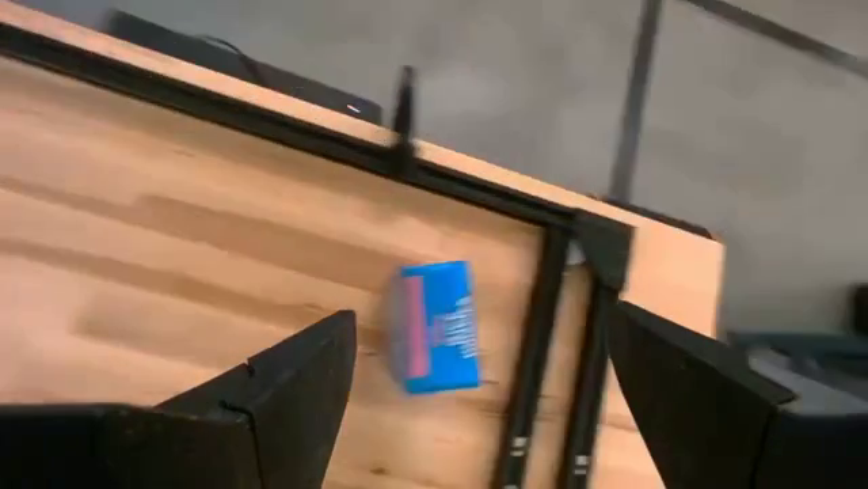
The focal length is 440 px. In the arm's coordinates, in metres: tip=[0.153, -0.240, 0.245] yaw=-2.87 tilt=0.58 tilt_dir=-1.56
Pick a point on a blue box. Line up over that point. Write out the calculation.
Blue box: at (436, 361)
Where the gripper would land: (420, 327)
Error right in the image ~ 0.008 m
Error up in the image ~ -0.019 m
Image right, in the arm's axes = (cos(yaw), sin(yaw)) = (cos(-2.87), sin(-2.87)) = (-0.963, -0.268)
Image up, in the arm's axes = (-sin(yaw), cos(yaw)) = (0.268, -0.963)
Move = error right * image right + error up * image up = 0.008 * (-0.963, -0.268) + (-0.019) * (0.268, -0.963) = (-0.013, 0.016) m
New position = tip + move = (0.153, -0.240) + (-0.013, 0.016) = (0.140, -0.224) m
Length of the move = sqrt((-0.013)**2 + 0.016**2) = 0.021 m
Lined up already (within 0.02 m)? 0.021 >= 0.02, so no
